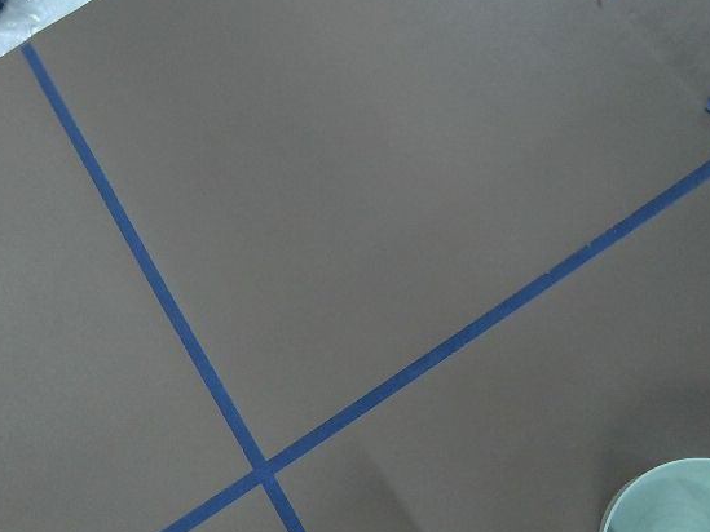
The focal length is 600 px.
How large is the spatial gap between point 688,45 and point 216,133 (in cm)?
35.6

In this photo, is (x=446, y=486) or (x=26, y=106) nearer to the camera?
(x=446, y=486)

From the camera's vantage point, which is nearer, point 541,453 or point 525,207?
point 541,453

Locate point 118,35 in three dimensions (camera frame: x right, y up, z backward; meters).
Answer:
(-0.192, 0.187, -0.491)

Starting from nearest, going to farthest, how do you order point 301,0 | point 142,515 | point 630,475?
point 630,475 < point 142,515 < point 301,0

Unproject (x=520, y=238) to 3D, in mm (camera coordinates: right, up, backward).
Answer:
(115, 19, -414)

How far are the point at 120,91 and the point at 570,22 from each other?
35.2 centimetres

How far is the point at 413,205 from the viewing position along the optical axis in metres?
0.429

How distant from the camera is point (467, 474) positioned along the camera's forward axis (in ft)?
1.269

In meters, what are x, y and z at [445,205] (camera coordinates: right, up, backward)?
(0.065, 0.043, -0.426)

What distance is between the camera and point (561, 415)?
38.7 cm

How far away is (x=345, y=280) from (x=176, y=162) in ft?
0.529

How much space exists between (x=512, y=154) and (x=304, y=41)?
184 millimetres

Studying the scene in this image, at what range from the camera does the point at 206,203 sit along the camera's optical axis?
1.477 ft

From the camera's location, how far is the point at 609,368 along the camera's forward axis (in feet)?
1.275

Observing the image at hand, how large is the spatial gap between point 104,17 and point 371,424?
0.390 metres

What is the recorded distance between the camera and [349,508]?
392 mm

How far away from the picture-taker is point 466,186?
1.401 ft

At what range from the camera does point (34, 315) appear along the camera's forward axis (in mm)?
449

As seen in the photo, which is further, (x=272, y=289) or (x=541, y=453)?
(x=272, y=289)

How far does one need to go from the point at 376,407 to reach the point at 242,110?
0.800 ft

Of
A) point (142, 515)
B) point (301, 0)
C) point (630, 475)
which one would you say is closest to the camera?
point (630, 475)

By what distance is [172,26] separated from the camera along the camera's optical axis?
0.486m
